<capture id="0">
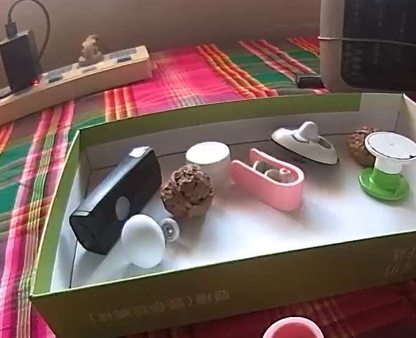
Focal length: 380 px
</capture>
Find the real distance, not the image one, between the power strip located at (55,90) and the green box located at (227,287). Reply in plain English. Estimated: 355 mm.
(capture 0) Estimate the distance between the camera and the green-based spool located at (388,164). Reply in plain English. That's 204 mm.
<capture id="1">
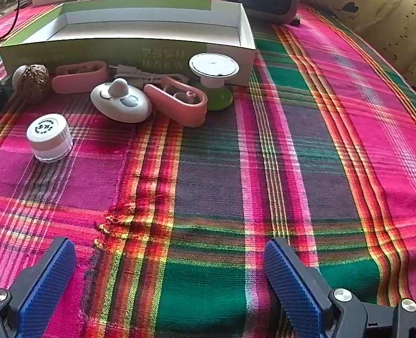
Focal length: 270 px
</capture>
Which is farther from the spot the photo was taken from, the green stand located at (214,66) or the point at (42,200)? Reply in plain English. That's the green stand located at (214,66).
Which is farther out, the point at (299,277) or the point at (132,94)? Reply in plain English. Farther: the point at (132,94)
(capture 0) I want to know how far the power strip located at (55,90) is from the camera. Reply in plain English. Maybe 410 mm.
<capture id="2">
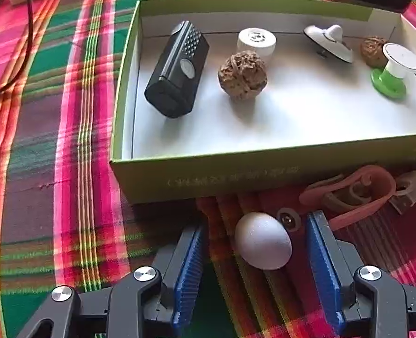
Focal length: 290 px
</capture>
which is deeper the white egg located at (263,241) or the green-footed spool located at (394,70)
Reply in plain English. My answer is the green-footed spool.
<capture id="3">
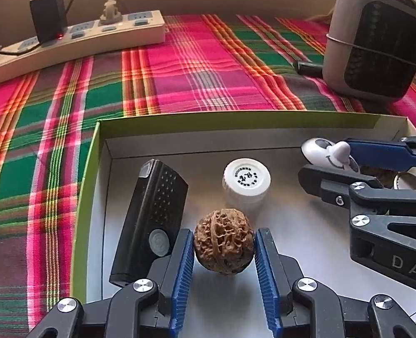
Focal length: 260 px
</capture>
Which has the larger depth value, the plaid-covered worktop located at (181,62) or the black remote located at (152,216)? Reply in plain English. I'd go with the plaid-covered worktop.
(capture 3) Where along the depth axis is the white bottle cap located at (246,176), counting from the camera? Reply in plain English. The depth is 140 mm.
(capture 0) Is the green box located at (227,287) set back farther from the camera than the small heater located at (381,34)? no
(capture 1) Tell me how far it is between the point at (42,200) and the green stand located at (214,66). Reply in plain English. Somewhere around 136 mm.
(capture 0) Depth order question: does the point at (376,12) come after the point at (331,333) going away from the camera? yes
